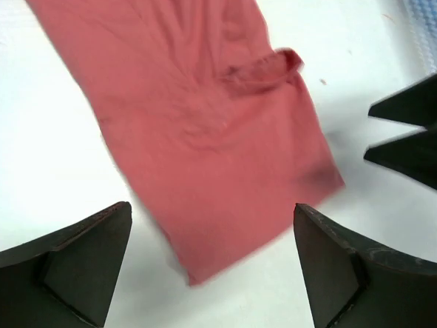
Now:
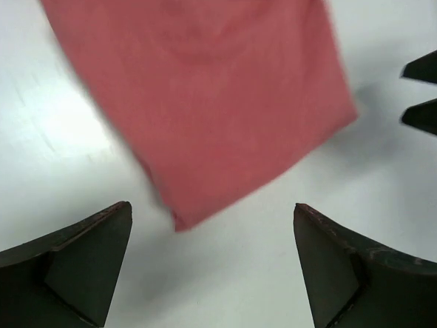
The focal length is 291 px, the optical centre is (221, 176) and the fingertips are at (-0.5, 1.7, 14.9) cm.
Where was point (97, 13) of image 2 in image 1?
[134, 123]
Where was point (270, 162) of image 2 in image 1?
[268, 226]
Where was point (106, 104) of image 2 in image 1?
[138, 187]
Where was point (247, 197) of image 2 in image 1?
[250, 257]
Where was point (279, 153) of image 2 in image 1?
[276, 218]
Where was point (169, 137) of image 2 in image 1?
[185, 211]
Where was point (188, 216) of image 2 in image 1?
[200, 274]
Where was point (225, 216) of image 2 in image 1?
[232, 275]
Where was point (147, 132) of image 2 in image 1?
[169, 209]
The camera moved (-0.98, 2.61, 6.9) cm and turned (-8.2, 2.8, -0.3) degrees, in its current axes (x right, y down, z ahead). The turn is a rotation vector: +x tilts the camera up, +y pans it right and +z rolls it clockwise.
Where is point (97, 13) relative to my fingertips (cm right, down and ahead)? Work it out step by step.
Same point in image 1: (134, 123)
Lens distortion: small
Without the rotation = (134, 123) rotated by (8.2, -2.8, 0.3) degrees = (115, 77)
Shift in y = 77 - 13 = 64 px
Pixels from centre = 77 - 176 = -99 px
Depth = (focal length × move down - pixels from centre × move ahead) / shift = (291 × 2.61 - (-99) × 6.9) / 64 = (759.51 - (-683.1)) / 64 = 1442.61 / 64 = 22.5 cm
Right of the camera ≈ -9.7 cm
Down from the camera ≈ -12.8 cm
Offset = (right, down, depth) - fingertips = (-9.7, -12.8, 22.5) - (-0.5, 1.7, 14.9) = (-9.2, -14.5, 7.6) cm
Between the fingers? no
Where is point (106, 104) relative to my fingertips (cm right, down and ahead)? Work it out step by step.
Same point in image 1: (138, 187)
Lens distortion: small
Without the rotation = (138, 187) rotated by (8.2, -2.8, 0.3) degrees = (122, 145)
Shift in y = 145 - 104 = 41 px
Pixels from centre = 145 - 176 = -31 px
Depth = (focal length × move down - pixels from centre × move ahead) / shift = (291 × 2.61 - (-31) × 6.9) / 41 = (759.51 - (-213.9)) / 41 = 973.41 / 41 = 23.7 cm
Right of the camera = (x - centre x) × depth / focal length = (106 - 221) × 23.7 / 291 = -9.4 cm
Down from the camera = (y - centre y) × depth / focal length = (104 - 176) × 23.7 / 291 = -5.9 cm
Offset = (right, down, depth) - fingertips = (-9.4, -5.9, 23.7) - (-0.5, 1.7, 14.9) = (-8.9, -7.6, 8.8) cm
Between the fingers? no
